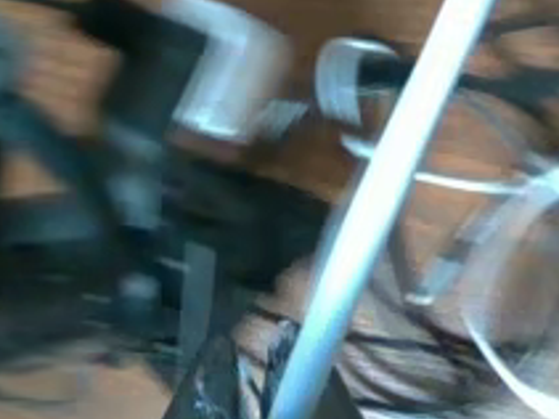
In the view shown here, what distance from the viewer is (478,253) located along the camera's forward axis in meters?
0.400

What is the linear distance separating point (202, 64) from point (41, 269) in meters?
0.085

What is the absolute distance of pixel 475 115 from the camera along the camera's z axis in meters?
0.402

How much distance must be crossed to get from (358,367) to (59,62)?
0.233 m

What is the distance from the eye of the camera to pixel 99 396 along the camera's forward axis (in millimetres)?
461

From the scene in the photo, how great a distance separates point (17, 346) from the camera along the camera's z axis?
0.270 metres

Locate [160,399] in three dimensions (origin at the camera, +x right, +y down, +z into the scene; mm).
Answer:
(-61, 95, 449)

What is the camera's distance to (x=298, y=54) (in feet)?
1.417

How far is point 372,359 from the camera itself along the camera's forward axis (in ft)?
1.358

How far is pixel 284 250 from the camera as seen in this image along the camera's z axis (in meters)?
0.354

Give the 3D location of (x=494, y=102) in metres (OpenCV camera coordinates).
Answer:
(0.099, -0.050, 0.399)

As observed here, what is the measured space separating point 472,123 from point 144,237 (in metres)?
0.181

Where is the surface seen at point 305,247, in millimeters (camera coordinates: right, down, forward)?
(11, 15, 362)

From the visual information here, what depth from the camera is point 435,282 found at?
40.5 centimetres

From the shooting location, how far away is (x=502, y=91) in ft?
1.308
